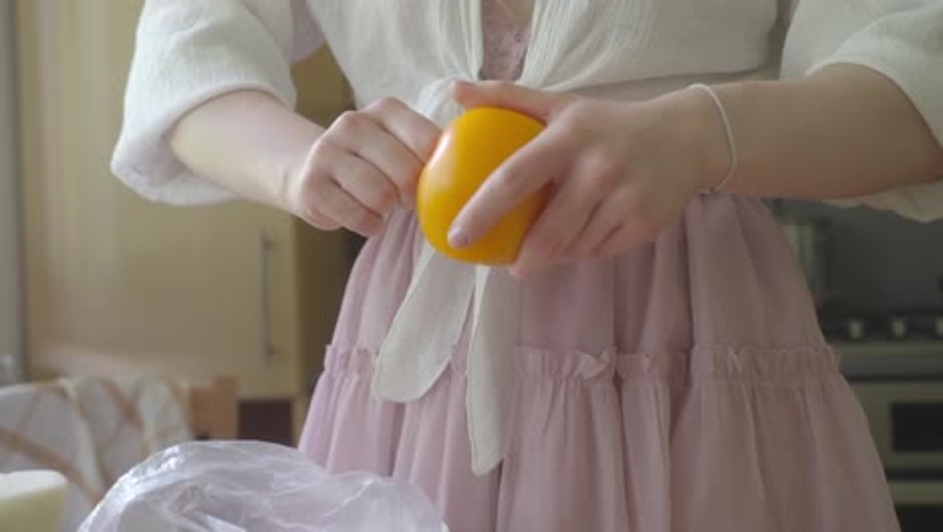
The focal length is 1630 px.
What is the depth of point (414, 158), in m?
0.936
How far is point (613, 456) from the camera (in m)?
1.027
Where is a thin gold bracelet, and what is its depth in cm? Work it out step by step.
Location: (730, 138)
Endpoints: (710, 87), (728, 182)
Apparent span = sqrt((728 - 710)**2 + (182 - 87)**2) = 97 px
True span ~ 5.6 cm
Depth = focal length * true span / apparent span = 1630 * 5.6 / 97 = 94.1 cm
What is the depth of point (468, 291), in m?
1.081
